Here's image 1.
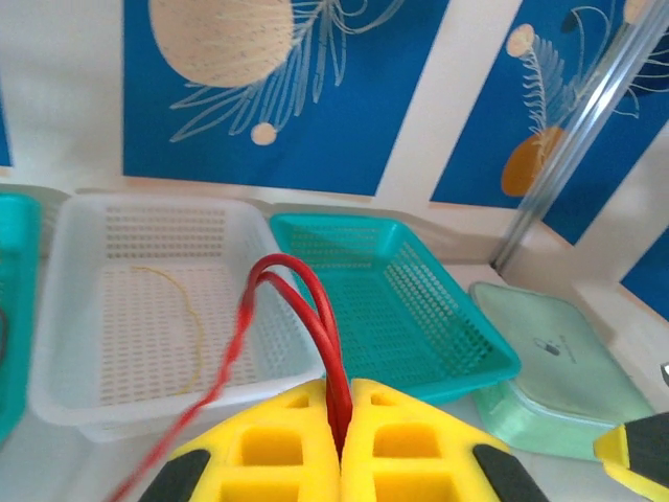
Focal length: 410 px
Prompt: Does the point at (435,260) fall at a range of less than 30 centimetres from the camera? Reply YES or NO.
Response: NO.

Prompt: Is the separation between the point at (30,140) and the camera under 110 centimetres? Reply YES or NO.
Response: YES.

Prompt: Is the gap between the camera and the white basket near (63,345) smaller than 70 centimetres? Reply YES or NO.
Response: YES.

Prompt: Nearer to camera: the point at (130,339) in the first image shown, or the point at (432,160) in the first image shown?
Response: point at (130,339) in the first image shown

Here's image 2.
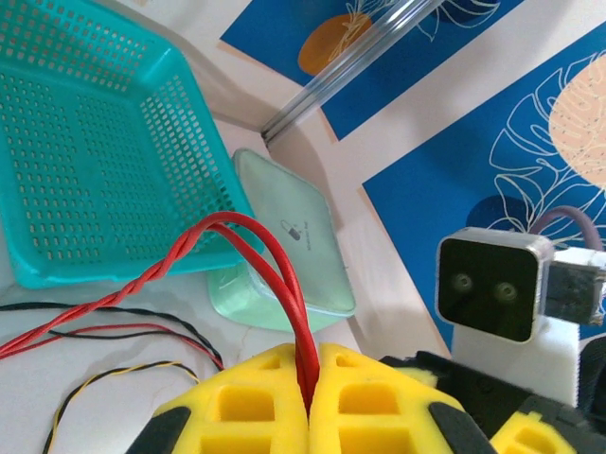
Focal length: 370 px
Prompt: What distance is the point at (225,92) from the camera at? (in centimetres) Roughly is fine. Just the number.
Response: 73

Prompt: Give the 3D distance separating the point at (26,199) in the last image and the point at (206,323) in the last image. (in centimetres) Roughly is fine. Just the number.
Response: 24

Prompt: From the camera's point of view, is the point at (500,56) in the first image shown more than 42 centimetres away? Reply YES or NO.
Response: YES.

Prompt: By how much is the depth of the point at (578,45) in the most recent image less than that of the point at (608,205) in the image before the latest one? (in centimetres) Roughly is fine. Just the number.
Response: 20

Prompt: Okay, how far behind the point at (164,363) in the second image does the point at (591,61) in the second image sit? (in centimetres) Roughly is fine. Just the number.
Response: 19

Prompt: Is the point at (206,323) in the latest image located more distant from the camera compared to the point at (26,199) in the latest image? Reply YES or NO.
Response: YES.

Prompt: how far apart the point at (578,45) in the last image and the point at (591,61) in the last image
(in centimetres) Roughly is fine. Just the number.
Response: 3

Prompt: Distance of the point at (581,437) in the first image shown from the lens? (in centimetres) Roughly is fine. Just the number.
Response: 52

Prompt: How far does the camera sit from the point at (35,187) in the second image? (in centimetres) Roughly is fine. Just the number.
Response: 38

